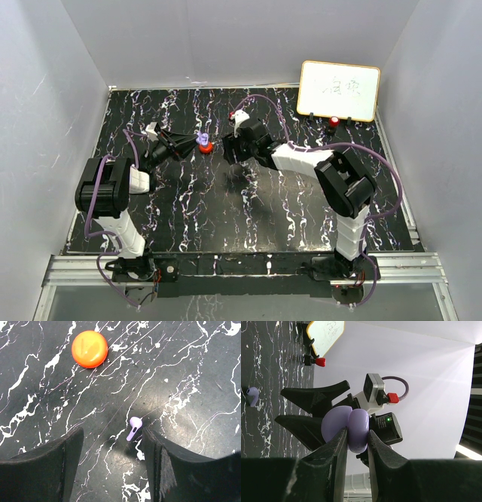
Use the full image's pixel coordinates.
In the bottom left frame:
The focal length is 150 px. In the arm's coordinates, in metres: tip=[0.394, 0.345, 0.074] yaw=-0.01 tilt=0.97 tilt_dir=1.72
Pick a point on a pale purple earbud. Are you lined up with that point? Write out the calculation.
Pale purple earbud: at (133, 427)
Spot straight below the gripper: (122, 428)
Offset right in the image ≈ 0.016 m
Offset up in the image ≈ 0.001 m
Image right, in the arm's axes = (cos(yaw), sin(yaw)) = (cos(-0.01), sin(-0.01)) = (1.000, -0.010)
Image up, in the arm's axes = (-sin(yaw), cos(yaw)) = (0.010, 1.000)
Move = offset right × image right + offset up × image up = 0.016 × (1.000, -0.010) + 0.001 × (0.010, 1.000) = (0.016, 0.001) m
New position = tip + move = (0.394, 0.345) + (0.016, 0.001) = (0.410, 0.346) m
Length of the move = √(0.016² + 0.001²) = 0.016 m
Lined up (within 0.02 m)? 0.016 < 0.02, so yes
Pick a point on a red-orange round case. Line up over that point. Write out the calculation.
Red-orange round case: at (89, 348)
Spot straight below the gripper: (122, 428)
Offset right in the image ≈ -0.038 m
Offset up in the image ≈ 0.102 m
Image right, in the arm's axes = (cos(yaw), sin(yaw)) = (cos(-0.01), sin(-0.01)) = (1.000, -0.010)
Image up, in the arm's axes = (-sin(yaw), cos(yaw)) = (0.010, 1.000)
Move = offset right × image right + offset up × image up = -0.038 × (1.000, -0.010) + 0.102 × (0.010, 1.000) = (-0.037, 0.102) m
New position = tip + move = (0.394, 0.345) + (-0.037, 0.102) = (0.357, 0.447) m
Length of the move = √((-0.037)² + 0.102²) = 0.109 m
Lined up before the move (within 0.02 m)? 0.109 ≥ 0.02, so no
